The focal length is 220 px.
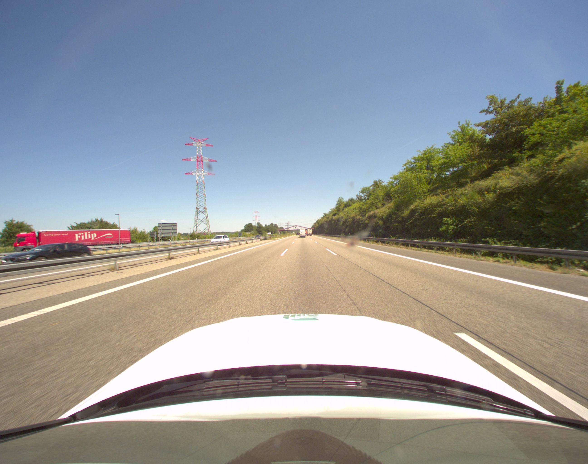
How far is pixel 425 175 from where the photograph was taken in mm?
27478

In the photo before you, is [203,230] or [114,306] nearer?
[114,306]

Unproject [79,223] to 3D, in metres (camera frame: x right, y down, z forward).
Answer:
(-53.24, -1.81, 53.71)

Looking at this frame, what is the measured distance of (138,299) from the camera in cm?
519

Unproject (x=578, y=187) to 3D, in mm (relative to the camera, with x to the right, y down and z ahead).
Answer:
(12619, -1924, 9888)

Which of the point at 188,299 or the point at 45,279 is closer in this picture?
the point at 188,299

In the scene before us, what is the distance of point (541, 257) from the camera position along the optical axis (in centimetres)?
1046

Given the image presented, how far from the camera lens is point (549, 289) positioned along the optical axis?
18.8ft

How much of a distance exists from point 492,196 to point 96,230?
213 ft

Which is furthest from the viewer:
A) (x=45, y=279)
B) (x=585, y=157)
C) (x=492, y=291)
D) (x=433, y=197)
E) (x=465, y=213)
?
(x=433, y=197)

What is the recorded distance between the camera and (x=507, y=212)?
538 inches

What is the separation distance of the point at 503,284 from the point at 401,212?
2432 centimetres

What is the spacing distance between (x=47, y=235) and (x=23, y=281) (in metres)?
50.3

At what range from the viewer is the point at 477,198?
633 inches

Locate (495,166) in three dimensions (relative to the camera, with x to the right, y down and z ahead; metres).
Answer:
(17.13, -5.51, 19.06)

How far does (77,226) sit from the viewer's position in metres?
52.7

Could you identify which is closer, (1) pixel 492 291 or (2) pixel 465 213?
(1) pixel 492 291

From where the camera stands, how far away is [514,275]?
740cm

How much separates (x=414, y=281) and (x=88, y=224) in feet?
239

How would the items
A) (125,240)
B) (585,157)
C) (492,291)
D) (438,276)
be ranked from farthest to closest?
(125,240), (585,157), (438,276), (492,291)

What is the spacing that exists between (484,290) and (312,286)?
14.1ft

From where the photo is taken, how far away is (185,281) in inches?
283

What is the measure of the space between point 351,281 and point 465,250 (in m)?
13.1
